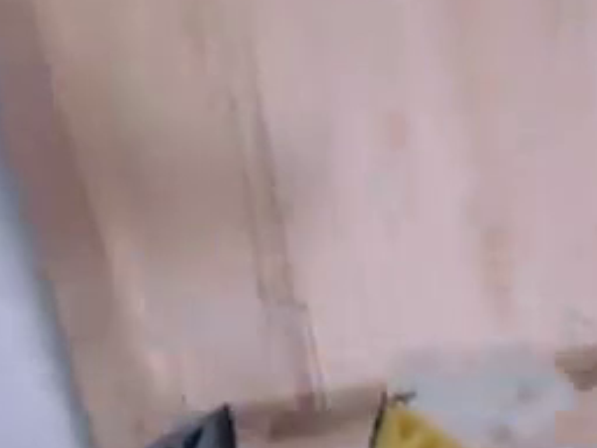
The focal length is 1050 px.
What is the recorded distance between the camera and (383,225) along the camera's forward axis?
165 mm

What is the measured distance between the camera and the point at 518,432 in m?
0.17

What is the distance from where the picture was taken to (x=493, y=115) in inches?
6.26

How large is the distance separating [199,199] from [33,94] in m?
0.03

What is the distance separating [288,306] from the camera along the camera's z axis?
0.555ft

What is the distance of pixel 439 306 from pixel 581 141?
0.111 feet

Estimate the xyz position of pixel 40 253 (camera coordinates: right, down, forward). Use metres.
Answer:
(-0.041, 0.005, 0.168)

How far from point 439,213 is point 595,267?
0.03m

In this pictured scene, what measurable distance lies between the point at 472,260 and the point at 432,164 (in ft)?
0.06

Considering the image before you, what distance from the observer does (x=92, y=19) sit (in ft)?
0.52

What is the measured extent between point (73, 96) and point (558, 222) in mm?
77

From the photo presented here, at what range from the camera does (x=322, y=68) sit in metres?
0.16

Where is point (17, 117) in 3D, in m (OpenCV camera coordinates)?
(-0.043, -0.016, 0.162)

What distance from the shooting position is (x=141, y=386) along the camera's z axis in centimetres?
17.4

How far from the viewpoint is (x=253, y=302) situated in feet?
0.56

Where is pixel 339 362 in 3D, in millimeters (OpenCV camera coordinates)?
(7, 23, 172)

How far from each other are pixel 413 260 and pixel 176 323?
4.0cm

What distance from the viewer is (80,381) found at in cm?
17.5
